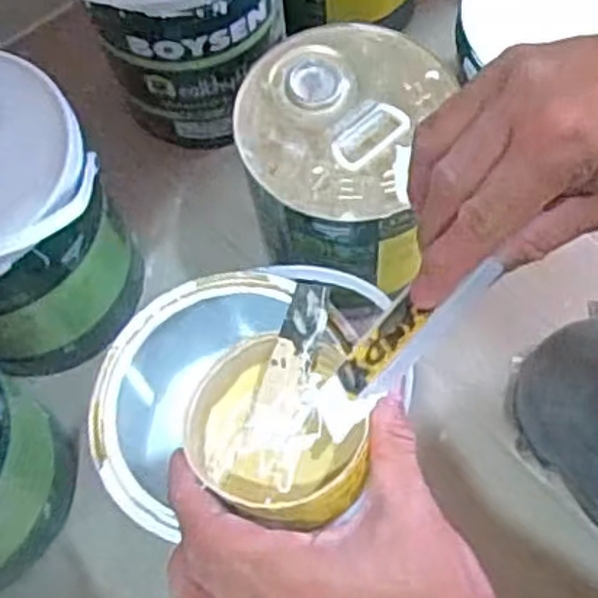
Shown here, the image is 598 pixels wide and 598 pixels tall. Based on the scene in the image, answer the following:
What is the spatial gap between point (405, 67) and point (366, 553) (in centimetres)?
37.1

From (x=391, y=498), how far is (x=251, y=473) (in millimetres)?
74

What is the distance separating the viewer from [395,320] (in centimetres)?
36.2

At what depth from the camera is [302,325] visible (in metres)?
0.40

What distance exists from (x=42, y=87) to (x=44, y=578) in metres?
0.36

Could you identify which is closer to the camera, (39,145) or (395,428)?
(395,428)

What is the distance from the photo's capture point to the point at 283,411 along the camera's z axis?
0.40 m

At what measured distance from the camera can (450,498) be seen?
667 millimetres

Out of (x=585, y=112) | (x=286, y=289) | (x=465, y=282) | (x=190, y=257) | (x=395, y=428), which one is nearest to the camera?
(x=585, y=112)

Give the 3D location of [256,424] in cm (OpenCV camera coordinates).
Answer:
(-1.9, 5.9, 40.7)

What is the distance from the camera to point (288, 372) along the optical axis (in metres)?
0.40

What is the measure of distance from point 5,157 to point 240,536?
33.0 cm

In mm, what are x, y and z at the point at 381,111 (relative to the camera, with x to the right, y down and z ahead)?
(58, -134, 581)

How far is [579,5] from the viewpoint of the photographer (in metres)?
0.63

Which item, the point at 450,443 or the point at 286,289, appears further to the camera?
the point at 450,443

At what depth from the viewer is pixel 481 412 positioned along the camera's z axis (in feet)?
2.29

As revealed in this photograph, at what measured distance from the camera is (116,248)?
67.7cm

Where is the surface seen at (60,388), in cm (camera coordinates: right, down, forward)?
(-19.6, 7.2, 73.6)

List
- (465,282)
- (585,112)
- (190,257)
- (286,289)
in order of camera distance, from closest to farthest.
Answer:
1. (585,112)
2. (465,282)
3. (286,289)
4. (190,257)

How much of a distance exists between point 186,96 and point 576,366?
1.320 ft

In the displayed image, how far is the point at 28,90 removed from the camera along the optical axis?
0.58 meters

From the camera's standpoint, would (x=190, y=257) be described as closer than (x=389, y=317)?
No

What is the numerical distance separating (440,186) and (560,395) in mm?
281
